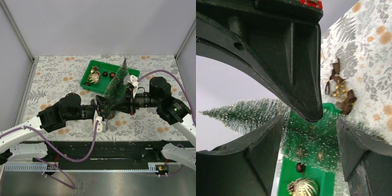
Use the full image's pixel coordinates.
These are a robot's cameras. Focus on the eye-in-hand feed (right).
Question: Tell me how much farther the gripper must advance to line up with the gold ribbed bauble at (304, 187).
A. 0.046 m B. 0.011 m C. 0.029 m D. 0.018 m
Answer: C. 0.029 m

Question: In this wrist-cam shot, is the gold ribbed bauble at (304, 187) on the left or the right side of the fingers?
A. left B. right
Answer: A. left

